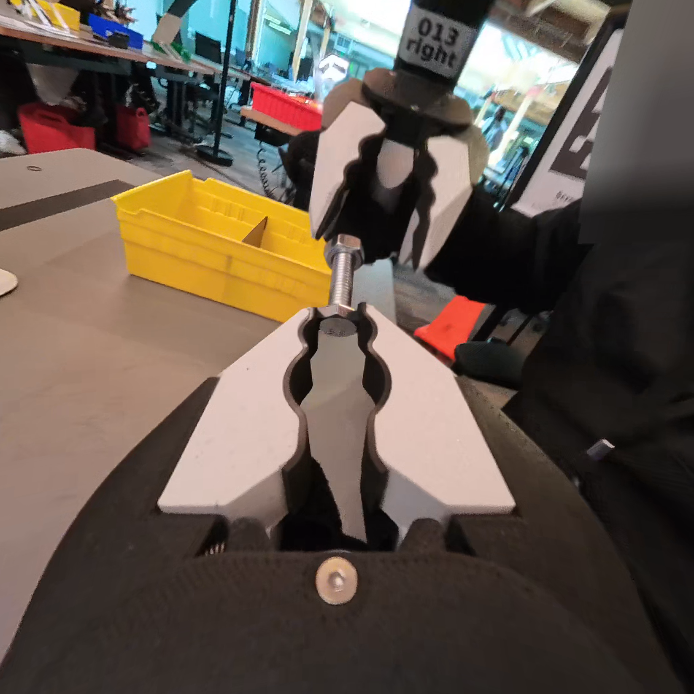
<question>distance camera point (693, 601)
a. 14.6 inches
b. 7.6 inches
c. 28.1 inches</question>
<answer>b. 7.6 inches</answer>
<question>i need the depth for point (278, 490)
a. 0.7 inches
b. 5.3 inches
c. 1.4 inches
d. 2.7 inches</question>
<answer>d. 2.7 inches</answer>
<question>Which is further into the scene, point (250, 323) or point (347, 444)?
a. point (250, 323)
b. point (347, 444)</question>
<answer>a. point (250, 323)</answer>
<question>How far are point (347, 444) and point (388, 540) from each other?
a. 3.9 inches
b. 5.8 inches</question>
<answer>a. 3.9 inches</answer>
